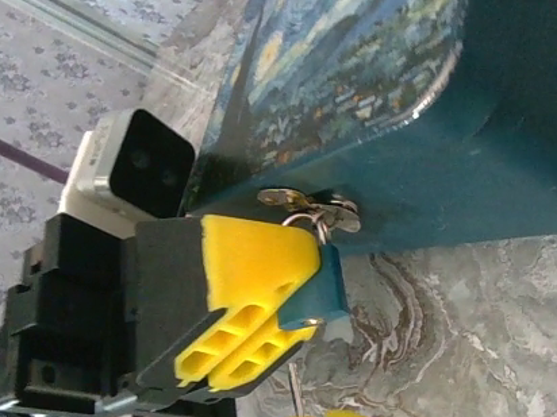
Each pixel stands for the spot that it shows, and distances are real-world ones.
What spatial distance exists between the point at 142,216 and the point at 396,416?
12.8 centimetres

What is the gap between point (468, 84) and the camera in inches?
4.12

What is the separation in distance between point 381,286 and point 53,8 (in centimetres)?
70.7

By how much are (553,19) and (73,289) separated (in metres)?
0.159

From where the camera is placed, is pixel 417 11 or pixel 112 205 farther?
pixel 112 205

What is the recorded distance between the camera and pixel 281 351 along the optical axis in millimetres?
188

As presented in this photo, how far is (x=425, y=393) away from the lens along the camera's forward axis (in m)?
0.190

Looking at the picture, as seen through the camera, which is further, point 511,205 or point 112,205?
point 112,205

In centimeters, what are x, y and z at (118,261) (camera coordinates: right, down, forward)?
(-5.7, 1.9, 19.3)

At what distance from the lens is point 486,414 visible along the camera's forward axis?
0.543ft

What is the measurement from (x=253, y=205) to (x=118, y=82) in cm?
68.8

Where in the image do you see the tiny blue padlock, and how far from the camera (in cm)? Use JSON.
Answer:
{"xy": [329, 286], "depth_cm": 16.8}

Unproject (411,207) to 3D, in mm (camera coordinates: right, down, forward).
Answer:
(41, 0, 162)

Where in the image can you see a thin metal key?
(295, 392)

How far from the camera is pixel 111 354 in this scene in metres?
0.175

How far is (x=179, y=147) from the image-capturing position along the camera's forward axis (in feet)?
0.759

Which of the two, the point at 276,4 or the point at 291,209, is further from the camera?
the point at 276,4

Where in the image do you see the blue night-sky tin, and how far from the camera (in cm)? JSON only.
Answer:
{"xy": [527, 81], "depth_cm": 11.3}

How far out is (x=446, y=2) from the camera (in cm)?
11.0

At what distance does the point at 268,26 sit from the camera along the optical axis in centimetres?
21.6
